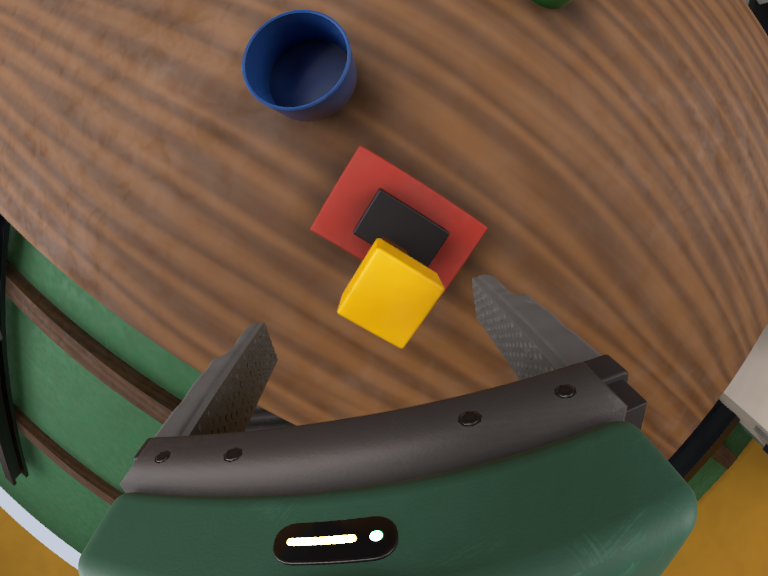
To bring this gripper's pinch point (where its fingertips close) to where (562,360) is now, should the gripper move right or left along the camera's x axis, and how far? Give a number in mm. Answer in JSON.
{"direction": "right", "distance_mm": 58}

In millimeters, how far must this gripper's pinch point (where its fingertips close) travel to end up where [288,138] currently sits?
230

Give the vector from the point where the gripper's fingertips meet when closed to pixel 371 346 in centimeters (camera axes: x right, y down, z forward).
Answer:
(-0.7, 4.7, 20.7)

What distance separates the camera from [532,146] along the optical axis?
1.058 feet

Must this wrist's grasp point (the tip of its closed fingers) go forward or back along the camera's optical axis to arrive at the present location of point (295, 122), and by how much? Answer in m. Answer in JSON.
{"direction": "forward", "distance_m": 0.131}

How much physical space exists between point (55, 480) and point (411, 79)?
11.465 feet

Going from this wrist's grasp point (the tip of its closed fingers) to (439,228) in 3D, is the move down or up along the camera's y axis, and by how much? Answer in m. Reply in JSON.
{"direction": "up", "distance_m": 0.067}

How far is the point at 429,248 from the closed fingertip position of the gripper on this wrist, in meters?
0.130

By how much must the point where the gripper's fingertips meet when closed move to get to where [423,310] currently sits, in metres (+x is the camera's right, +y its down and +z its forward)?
(0.029, -0.005, 0.010)

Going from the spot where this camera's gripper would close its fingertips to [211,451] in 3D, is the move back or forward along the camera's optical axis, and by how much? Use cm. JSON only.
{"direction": "back", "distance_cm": 11.6}

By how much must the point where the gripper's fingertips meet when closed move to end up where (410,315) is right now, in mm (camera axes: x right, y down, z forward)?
(22, -2, 11)

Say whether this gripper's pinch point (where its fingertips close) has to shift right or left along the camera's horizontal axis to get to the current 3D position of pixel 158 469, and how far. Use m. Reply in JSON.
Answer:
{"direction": "left", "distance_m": 0.045}

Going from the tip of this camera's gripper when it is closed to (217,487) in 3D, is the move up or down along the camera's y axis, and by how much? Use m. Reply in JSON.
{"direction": "down", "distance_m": 0.022}

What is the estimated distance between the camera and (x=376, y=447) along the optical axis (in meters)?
0.063

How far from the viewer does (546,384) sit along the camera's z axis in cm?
6.8

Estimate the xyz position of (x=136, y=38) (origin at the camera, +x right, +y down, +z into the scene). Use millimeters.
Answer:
(-288, -290, 272)

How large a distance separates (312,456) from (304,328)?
0.330 m

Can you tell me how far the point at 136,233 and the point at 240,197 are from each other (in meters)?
0.147

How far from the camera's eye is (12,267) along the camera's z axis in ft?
3.709

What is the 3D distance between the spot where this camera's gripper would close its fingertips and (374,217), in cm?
12.7
